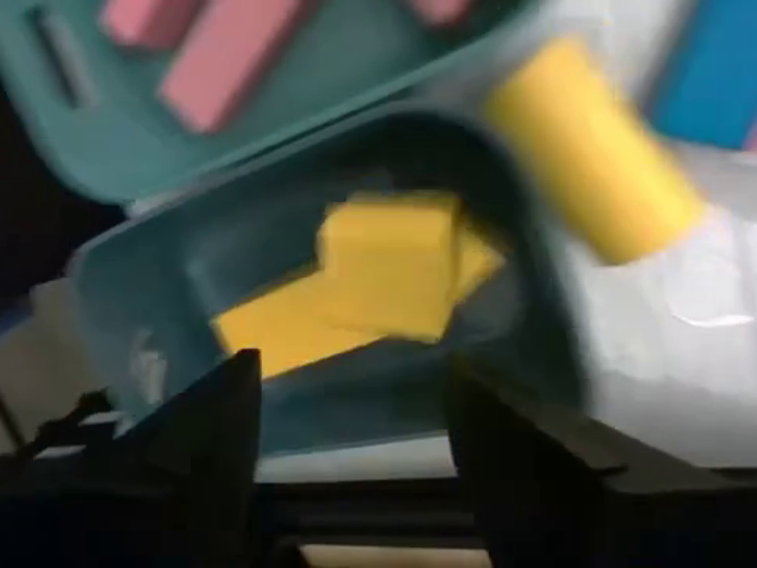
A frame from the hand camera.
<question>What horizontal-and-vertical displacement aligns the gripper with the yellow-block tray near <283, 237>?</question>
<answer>left by 2.3 cm / up by 0.1 cm</answer>
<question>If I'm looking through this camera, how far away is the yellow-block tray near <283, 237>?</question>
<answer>roughly 20.3 cm</answer>
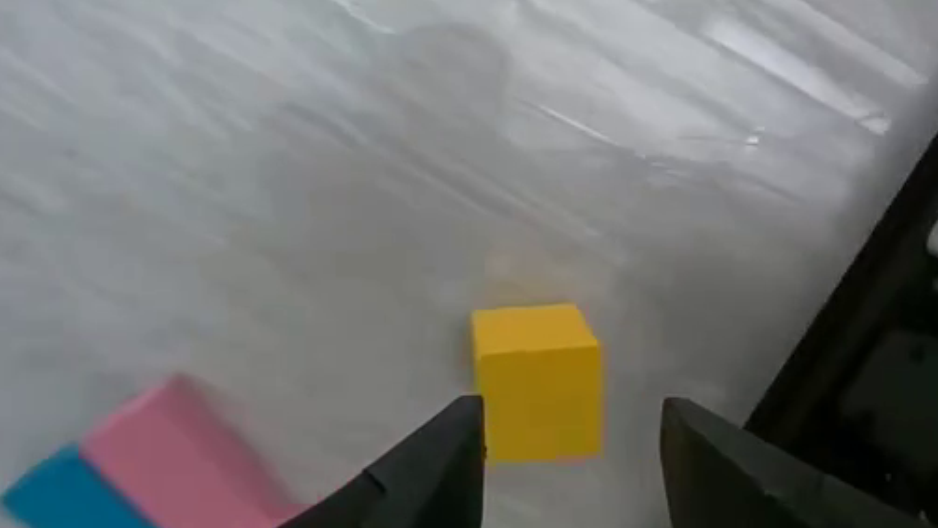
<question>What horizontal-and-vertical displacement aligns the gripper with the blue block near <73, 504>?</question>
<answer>left by 12.9 cm / down by 4.5 cm</answer>
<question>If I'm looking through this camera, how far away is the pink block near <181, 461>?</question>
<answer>roughly 16.1 cm</answer>
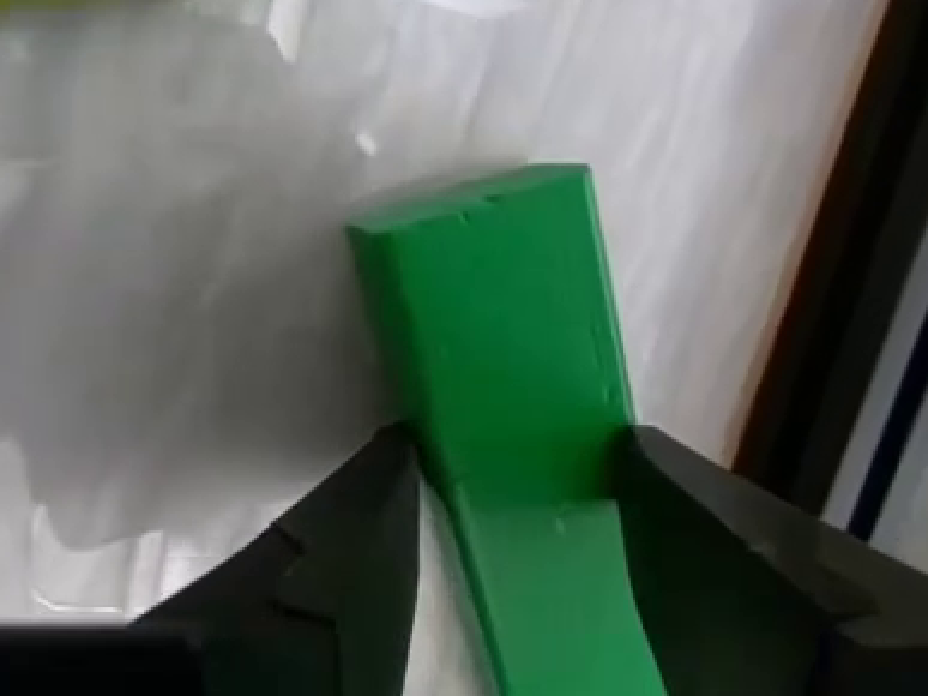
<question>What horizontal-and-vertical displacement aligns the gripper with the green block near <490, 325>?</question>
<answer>left by 0.3 cm / up by 2.5 cm</answer>
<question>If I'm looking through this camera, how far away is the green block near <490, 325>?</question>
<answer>roughly 9.2 cm</answer>
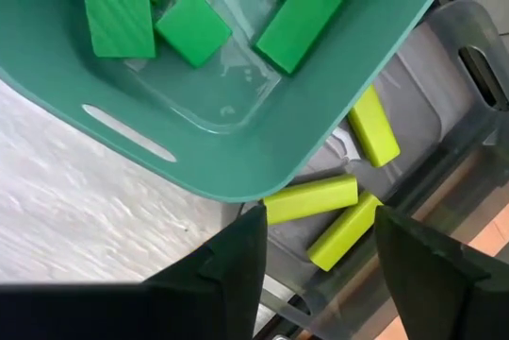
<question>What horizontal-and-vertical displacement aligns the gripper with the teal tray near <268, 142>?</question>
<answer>left by 2.3 cm / up by 0.4 cm</answer>
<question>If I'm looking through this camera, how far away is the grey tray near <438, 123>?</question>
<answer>roughly 27.4 cm</answer>
